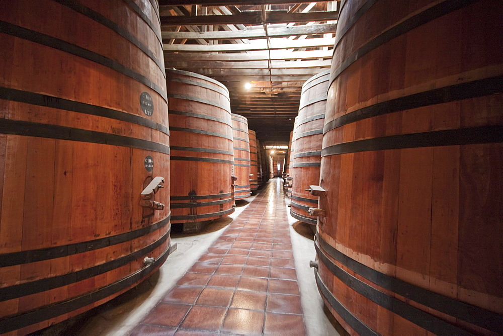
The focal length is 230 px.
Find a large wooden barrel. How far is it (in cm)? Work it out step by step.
Location: (199, 149)
Endpoints: (196, 73), (200, 227)
Apparent span = sqrt((200 - 196)**2 + (227 - 73)**2) = 154 px
Physical span ~ 279.4 cm
Distance = focal length * physical span / apparent span = 230 * 279.4 / 154 = 417.3 cm
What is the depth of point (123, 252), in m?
2.233
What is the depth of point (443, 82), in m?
1.622
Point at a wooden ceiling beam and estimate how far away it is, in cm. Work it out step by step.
Location: (249, 18)
Endpoints: (160, 21), (337, 15)
Apparent span = sqrt((337 - 160)**2 + (21 - 15)**2) = 177 px
Physical span ~ 338.9 cm
Distance = focal length * physical span / apparent span = 230 * 338.9 / 177 = 440.4 cm
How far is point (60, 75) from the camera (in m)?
1.952
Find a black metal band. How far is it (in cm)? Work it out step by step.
Location: (202, 215)
Endpoints: (171, 219), (233, 211)
Apparent span = sqrt((233 - 171)**2 + (219 - 211)**2) = 63 px
Physical span ~ 113.3 cm
Distance = focal length * physical span / apparent span = 230 * 113.3 / 63 = 413.6 cm
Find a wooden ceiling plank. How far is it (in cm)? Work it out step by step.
Location: (256, 32)
Endpoints: (162, 37), (336, 28)
Apparent span = sqrt((336 - 162)**2 + (37 - 28)**2) = 174 px
Physical span ~ 367.1 cm
Distance = focal length * physical span / apparent span = 230 * 367.1 / 174 = 485.2 cm
